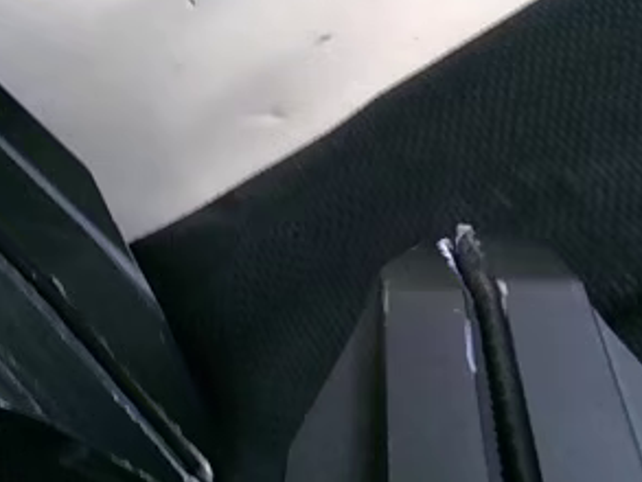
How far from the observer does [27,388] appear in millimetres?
98

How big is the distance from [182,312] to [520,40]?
0.210ft

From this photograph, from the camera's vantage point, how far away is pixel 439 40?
138mm

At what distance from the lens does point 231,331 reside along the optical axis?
117 mm

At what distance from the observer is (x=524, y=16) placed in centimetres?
13.0

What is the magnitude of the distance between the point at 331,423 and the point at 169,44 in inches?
4.09

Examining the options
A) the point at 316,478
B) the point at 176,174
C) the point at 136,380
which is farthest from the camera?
the point at 176,174

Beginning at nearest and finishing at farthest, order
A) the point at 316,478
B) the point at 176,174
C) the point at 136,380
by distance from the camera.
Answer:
the point at 316,478 < the point at 136,380 < the point at 176,174

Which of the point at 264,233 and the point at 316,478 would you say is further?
the point at 264,233

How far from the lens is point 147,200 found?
140mm

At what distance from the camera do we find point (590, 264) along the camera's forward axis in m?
0.105

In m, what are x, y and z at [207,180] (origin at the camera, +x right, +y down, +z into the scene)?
(-0.018, -0.010, 0.139)

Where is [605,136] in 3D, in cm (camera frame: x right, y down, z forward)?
(3.9, -1.4, 11.5)

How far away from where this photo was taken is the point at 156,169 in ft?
0.468

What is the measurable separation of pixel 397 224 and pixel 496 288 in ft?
0.137

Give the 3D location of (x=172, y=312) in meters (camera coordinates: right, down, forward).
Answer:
(-0.020, 0.010, 0.122)

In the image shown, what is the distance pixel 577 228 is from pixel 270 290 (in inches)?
1.63

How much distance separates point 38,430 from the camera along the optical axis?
0.328ft

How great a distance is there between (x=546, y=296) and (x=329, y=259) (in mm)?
48

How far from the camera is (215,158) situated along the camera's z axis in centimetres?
14.1

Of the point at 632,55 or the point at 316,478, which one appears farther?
the point at 632,55

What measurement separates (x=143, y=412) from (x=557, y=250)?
54 mm

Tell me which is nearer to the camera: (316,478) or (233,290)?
(316,478)
